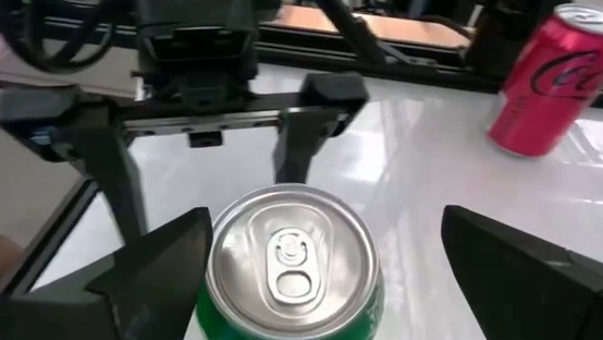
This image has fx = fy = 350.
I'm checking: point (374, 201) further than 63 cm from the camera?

No

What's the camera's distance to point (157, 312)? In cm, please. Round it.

~7 cm

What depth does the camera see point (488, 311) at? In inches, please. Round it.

~3 in

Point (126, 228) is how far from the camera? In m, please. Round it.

~0.16 m

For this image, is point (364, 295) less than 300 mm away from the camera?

Yes

